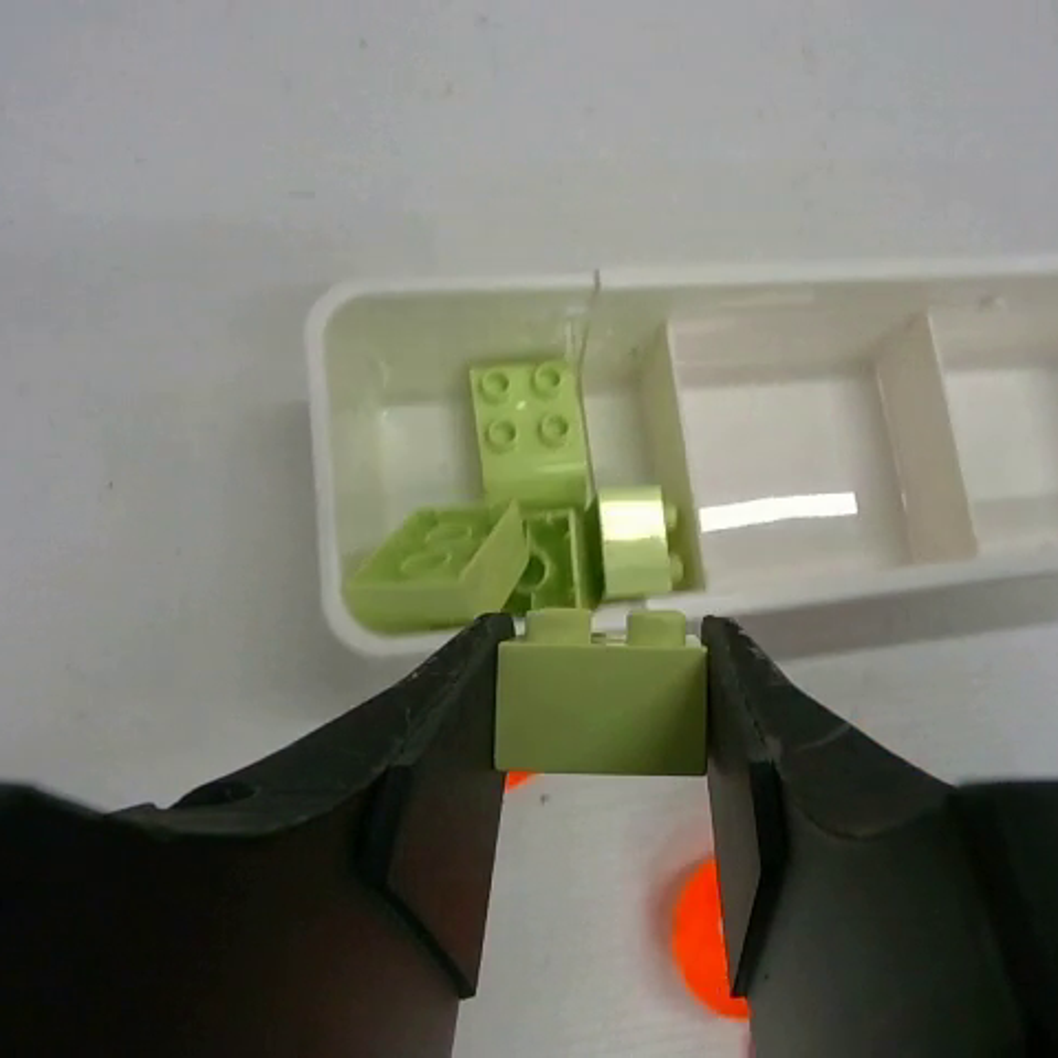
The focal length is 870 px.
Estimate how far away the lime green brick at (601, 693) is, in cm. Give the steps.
Real size ≈ 2.0 cm
Endpoints: (600, 773), (603, 641)
Size in the image = sqrt((603 - 600)^2 + (773 - 641)^2) = 132 px
Distance from the camera = focal length * real size / size in the image = 870 * 2.0 / 132 = 13.2 cm
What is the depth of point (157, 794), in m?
0.24
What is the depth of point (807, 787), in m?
0.08
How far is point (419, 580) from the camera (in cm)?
20.5
